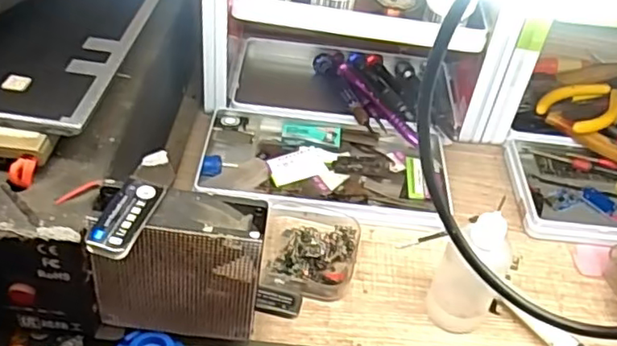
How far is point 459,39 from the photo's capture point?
16.84 inches

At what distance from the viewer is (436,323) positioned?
14.10 inches

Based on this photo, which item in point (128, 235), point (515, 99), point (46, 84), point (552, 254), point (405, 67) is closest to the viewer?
point (128, 235)

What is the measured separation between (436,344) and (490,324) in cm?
3.9

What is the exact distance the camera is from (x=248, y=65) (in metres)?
0.52

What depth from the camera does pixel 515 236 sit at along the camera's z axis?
418 millimetres

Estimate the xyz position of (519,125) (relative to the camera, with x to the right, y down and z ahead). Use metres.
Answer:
(0.180, -0.041, 0.514)

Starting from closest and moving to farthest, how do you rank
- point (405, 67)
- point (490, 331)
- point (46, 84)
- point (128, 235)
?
point (128, 235) → point (46, 84) → point (490, 331) → point (405, 67)

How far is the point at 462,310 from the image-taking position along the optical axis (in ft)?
1.13

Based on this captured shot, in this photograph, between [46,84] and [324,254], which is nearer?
[46,84]

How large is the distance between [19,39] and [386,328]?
0.26 meters

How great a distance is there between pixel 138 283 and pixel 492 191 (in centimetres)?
26.7

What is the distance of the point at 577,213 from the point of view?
0.44 metres

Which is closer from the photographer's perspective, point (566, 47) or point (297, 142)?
point (297, 142)

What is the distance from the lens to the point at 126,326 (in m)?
0.32

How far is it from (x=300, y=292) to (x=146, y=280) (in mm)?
98

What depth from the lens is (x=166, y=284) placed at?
0.31 metres

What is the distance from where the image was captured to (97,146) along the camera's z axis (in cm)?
30.9

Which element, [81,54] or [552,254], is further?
[552,254]

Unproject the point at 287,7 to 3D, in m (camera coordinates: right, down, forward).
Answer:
(-0.015, -0.116, 0.424)

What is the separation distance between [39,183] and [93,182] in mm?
26

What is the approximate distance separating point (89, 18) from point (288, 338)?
217mm

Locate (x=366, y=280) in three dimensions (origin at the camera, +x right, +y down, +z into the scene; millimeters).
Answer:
(36, 67, 377)
